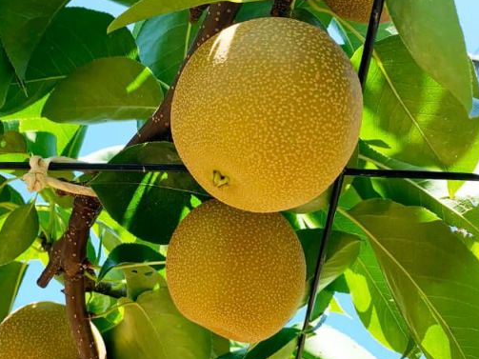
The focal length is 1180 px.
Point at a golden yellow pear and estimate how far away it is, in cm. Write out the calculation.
Pixel: (267, 113)
Edge pixels: (215, 197), (320, 29)
Size in pixels = √((320 − 215)² + (197 − 29)²) = 198 px
Real size ≈ 8.7 cm
Depth = focal length × real size / size in pixels = 1180 × 8.7 / 198 = 51.8 cm
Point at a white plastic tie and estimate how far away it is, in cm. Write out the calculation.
Pixel: (48, 181)
Edge pixels: (29, 169), (96, 195)
Size in pixels = √((96 − 29)² + (195 − 169)²) = 72 px
Real size ≈ 3.8 cm
Depth = focal length × real size / size in pixels = 1180 × 3.8 / 72 = 62.3 cm
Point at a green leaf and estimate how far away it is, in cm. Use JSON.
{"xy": [445, 303], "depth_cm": 62.5}
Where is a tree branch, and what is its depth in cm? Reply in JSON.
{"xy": [91, 352], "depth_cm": 71.1}
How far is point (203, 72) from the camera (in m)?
0.532
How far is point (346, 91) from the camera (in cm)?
52.7
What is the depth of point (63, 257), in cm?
70.1
